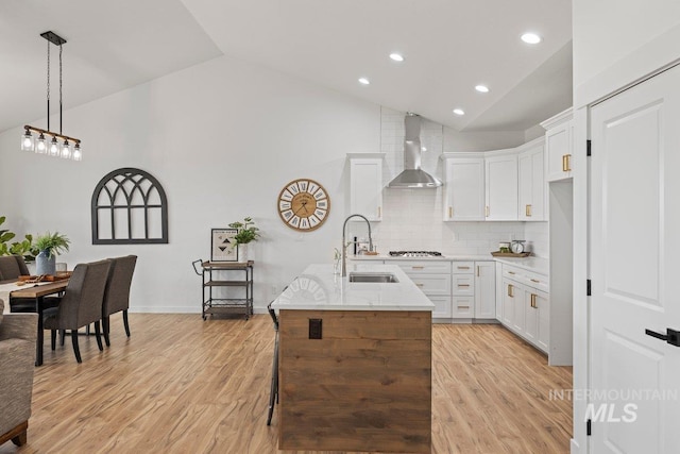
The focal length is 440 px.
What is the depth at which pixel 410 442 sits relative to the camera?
2.47m

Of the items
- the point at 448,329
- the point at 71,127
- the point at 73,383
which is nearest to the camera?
the point at 73,383

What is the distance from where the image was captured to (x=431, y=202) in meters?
6.44

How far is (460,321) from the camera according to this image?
5859mm

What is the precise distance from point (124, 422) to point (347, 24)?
3897 millimetres

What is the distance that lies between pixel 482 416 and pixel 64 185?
663 centimetres

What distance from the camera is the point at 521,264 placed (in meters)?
4.95

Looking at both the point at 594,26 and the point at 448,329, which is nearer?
the point at 594,26

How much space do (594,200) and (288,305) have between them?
172 centimetres

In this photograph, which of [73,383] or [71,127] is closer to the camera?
[73,383]

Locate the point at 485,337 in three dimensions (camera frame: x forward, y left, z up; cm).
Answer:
(514, -171, -130)

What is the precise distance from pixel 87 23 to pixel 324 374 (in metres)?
4.58

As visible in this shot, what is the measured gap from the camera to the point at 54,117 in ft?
21.7

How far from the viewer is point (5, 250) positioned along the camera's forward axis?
19.6ft

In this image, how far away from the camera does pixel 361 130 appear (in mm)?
6547

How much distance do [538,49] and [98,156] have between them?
20.2 ft

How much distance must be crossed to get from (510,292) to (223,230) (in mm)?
4079

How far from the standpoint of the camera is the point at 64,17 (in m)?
4.48

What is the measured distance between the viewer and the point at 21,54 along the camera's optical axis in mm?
4859

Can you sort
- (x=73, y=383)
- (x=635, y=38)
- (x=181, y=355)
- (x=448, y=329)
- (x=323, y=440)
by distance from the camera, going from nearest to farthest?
1. (x=635, y=38)
2. (x=323, y=440)
3. (x=73, y=383)
4. (x=181, y=355)
5. (x=448, y=329)

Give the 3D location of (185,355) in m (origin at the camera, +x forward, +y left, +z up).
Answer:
(4.46, 1.58, -1.32)

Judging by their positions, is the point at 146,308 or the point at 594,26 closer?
the point at 594,26

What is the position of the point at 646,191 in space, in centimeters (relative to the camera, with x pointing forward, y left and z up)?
(188, -132, 15)
